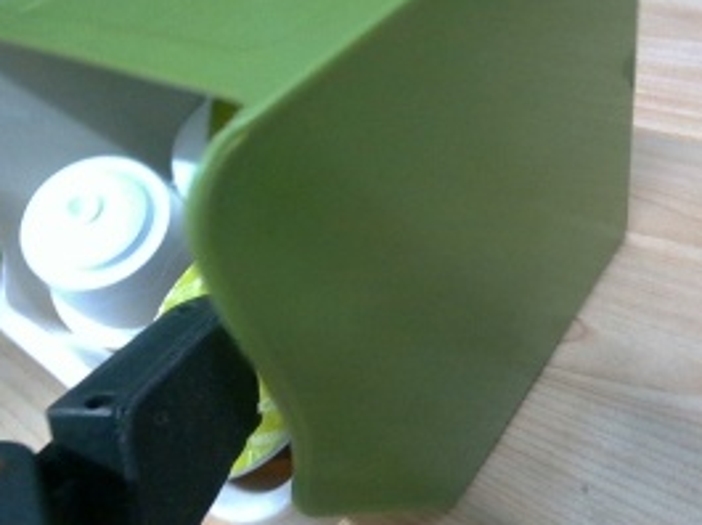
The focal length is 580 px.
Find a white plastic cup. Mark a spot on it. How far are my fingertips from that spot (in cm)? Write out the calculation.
Where the fingertips would meet: pixel (478, 338), depth ≈ 11.2 cm
White plastic cup: pixel (104, 253), depth ≈ 13.9 cm
Forward = object depth - fingertip depth = 13.9 - 11.2 = 2.7 cm
Right of the fingertips ≈ -8.8 cm
Down from the fingertips ≈ -1.9 cm
Total distance = √(forward² + right² + down²) = √(2.7² + (-8.8)² + (-1.9)²) = 9.4 cm
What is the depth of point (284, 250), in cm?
7.7
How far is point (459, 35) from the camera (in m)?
0.093
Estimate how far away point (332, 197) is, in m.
0.081
